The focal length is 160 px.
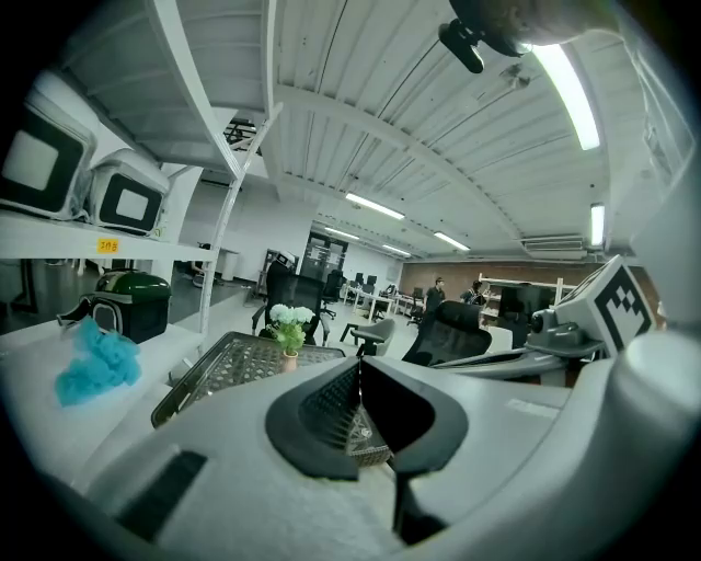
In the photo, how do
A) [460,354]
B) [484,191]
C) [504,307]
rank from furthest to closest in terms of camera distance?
[504,307] > [484,191] > [460,354]

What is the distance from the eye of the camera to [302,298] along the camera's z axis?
1.484m

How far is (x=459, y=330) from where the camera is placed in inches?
36.01

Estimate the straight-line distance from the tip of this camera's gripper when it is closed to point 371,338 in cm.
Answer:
98.7

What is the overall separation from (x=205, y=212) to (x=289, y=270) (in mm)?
2888

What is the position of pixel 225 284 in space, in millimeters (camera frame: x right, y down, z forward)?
(-2704, 120, 2978)

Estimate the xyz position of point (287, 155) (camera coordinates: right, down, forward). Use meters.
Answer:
(-1.154, -2.171, 2.389)

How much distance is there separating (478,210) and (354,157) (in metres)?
2.428

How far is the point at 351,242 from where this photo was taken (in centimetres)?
488.6

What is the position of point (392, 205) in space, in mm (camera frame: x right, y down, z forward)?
(867, -1621, 3426)

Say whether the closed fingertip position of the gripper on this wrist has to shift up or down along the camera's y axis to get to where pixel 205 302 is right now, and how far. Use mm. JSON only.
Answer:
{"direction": "down", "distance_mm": 66}

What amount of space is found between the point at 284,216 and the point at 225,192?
5.601ft

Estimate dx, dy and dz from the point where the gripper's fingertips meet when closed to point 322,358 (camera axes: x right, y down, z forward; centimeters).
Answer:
(-16.1, 34.7, 65.9)

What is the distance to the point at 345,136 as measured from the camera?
6.023 ft

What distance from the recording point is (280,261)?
3053 millimetres

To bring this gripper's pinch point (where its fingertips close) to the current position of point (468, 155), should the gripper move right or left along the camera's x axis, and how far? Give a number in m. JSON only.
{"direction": "right", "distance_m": 1.438}

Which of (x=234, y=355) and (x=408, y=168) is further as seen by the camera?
(x=408, y=168)

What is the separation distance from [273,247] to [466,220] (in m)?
4.605

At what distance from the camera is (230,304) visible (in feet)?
7.592

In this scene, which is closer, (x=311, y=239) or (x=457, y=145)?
(x=457, y=145)

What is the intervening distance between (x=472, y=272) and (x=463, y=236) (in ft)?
4.415

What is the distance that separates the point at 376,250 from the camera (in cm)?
510.3

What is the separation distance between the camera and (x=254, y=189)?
3.641m

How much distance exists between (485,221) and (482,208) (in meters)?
0.875

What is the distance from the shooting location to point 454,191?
231.5 centimetres

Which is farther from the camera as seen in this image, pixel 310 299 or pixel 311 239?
pixel 311 239

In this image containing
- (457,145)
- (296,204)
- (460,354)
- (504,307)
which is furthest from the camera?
(296,204)
